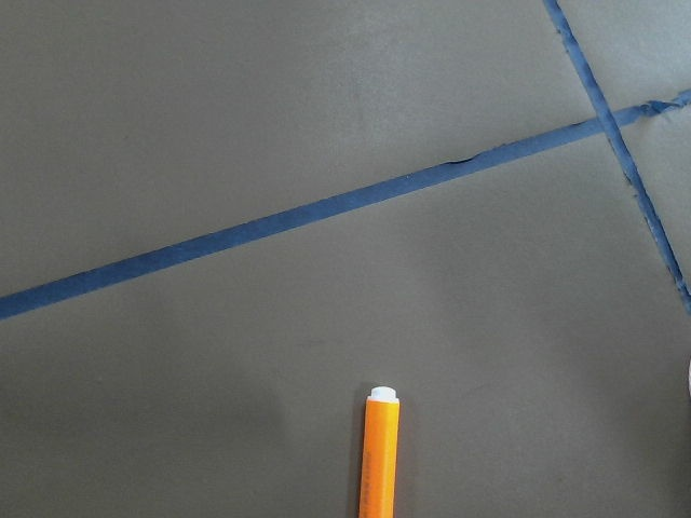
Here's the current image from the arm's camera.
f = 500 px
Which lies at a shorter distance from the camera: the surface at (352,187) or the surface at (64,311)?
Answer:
the surface at (64,311)
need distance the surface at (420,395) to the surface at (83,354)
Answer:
161mm
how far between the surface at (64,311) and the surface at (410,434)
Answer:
175mm
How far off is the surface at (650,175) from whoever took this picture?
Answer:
301mm
